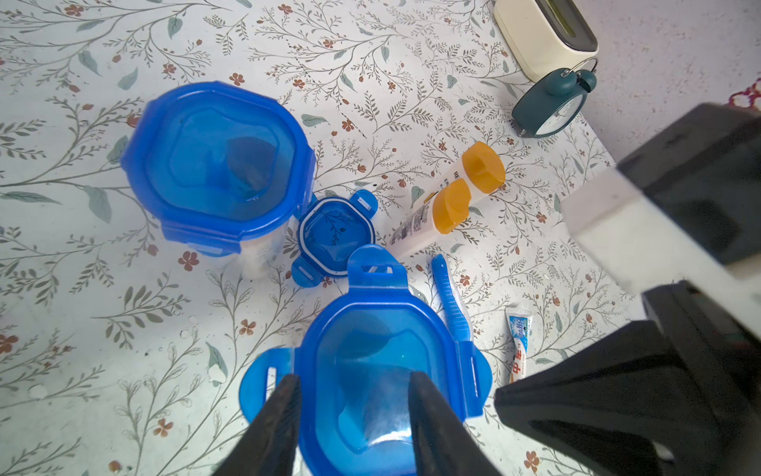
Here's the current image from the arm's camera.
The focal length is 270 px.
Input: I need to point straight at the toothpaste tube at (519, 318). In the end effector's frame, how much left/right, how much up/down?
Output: 18.7 centimetres to the right, 13.7 centimetres down.
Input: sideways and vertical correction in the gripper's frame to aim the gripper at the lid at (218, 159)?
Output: 7.6 centimetres to the left, 5.8 centimetres up.
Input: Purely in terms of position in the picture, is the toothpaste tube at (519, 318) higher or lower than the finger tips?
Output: Higher.
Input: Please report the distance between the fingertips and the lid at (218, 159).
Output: Approximately 12.6 centimetres.
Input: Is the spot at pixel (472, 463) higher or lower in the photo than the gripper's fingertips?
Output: Lower.
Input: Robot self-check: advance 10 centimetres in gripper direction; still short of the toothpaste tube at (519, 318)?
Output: Yes.
